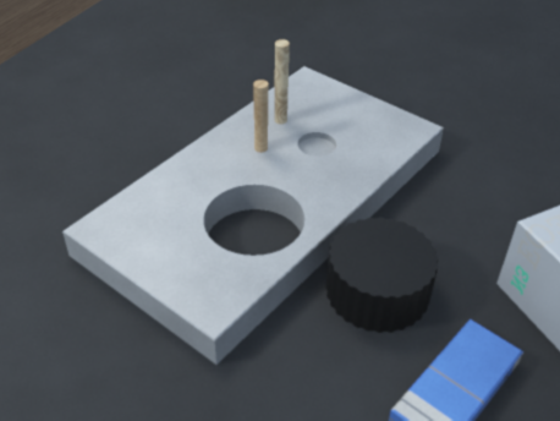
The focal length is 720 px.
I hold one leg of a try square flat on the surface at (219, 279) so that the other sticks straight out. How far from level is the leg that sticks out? approximately 90 degrees
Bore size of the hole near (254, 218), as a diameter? approximately 0.043 m
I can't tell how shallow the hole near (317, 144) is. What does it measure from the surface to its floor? approximately 0.003 m
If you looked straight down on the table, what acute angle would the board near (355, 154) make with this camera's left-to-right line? approximately 51 degrees
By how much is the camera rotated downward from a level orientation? approximately 44 degrees
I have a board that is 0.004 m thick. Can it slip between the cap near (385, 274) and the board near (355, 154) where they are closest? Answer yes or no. yes
